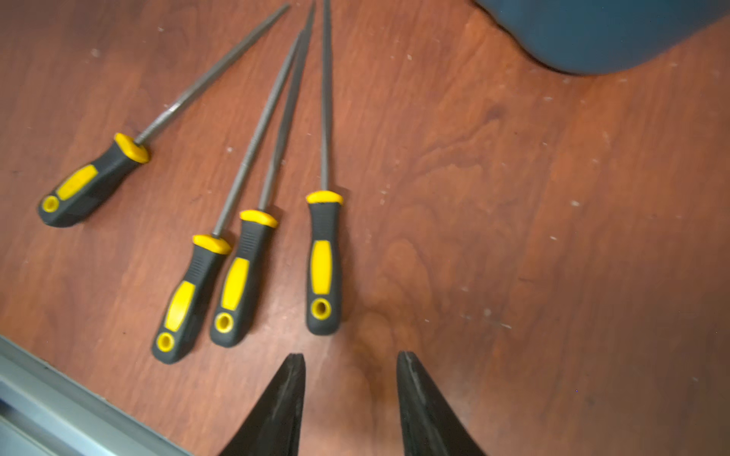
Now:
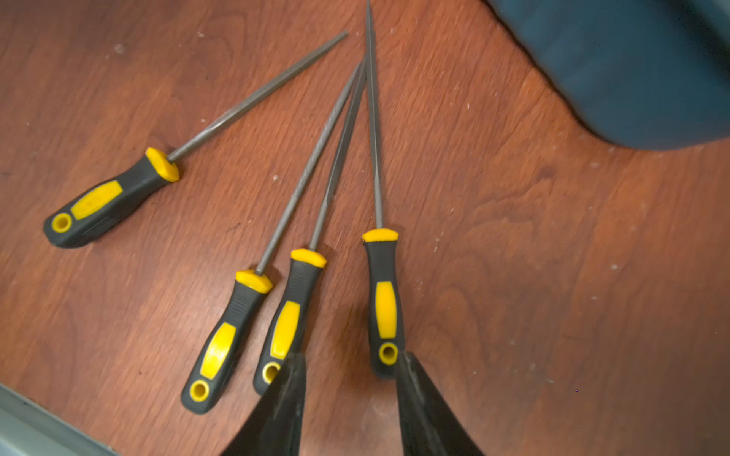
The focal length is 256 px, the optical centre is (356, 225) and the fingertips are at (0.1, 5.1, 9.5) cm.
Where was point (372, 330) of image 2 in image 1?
[308, 286]
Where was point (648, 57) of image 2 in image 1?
out of view
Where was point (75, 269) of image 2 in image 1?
[70, 247]
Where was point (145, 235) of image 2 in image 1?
[123, 213]
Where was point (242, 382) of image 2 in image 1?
[208, 337]
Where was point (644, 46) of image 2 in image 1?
out of view
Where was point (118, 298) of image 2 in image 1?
[104, 269]
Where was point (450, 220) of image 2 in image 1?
[395, 172]
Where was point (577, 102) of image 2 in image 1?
[518, 35]
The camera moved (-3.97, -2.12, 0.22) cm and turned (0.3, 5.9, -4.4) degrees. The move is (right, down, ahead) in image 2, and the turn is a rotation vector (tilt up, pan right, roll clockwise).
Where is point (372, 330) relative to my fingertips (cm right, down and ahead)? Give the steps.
In image 1: (308, 286)
Lens distortion: small
Corrected for the turn = (308, 286) rotated by (-0.3, -5.9, 4.4) degrees = (275, 284)
Disparity in x = 275 - 372 = -97 px
Pixels from centre = 275 - 356 = -81 px
Depth = (focal length · move right - pixels from centre · move ahead) / disparity = (256 · (-3.97) - (-81) · 0.22) / (-97) = (-1016.32 - (-17.82)) / (-97) = -998.5 / (-97) = 10.3 cm
Right of the camera ≈ 0.6 cm
Down from the camera ≈ 3.9 cm
From the fingertips = (right, down, depth) - fingertips = (0.6, 3.9, 10.3) - (0.1, 5.1, 9.5) = (0.5, -1.2, 0.8) cm
Would closing now pinch that exact spot? maybe
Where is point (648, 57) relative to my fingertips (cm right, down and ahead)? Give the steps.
In image 1: out of view, so can't triangulate
Estimated depth ≈ 9.6 cm
Right of the camera ≈ 10.9 cm
Down from the camera ≈ -5.9 cm
From the fingertips = (right, down, depth) - fingertips = (10.9, -5.9, 9.6) - (0.1, 5.1, 9.5) = (10.8, -11.0, 0.1) cm
Would closing now pinch that exact spot? no
